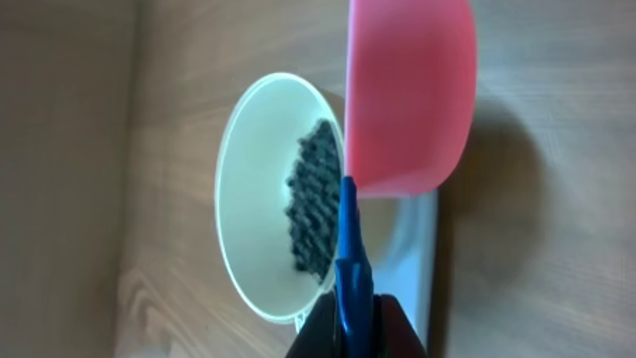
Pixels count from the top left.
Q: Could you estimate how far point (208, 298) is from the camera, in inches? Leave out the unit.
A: 25.6
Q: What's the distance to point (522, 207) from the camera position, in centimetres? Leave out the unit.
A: 27.3
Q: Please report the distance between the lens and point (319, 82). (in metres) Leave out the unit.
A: 0.447
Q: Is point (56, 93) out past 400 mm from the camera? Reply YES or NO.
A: YES
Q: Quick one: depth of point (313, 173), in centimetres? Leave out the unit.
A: 35.6
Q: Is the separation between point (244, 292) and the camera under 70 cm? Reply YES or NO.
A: YES
